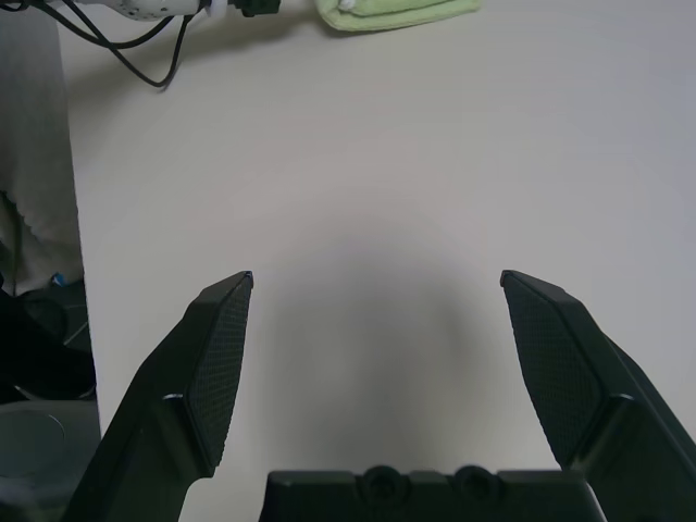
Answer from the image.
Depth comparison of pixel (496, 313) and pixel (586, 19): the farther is pixel (586, 19).
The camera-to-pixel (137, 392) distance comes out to 77mm.
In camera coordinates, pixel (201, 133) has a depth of 338mm.
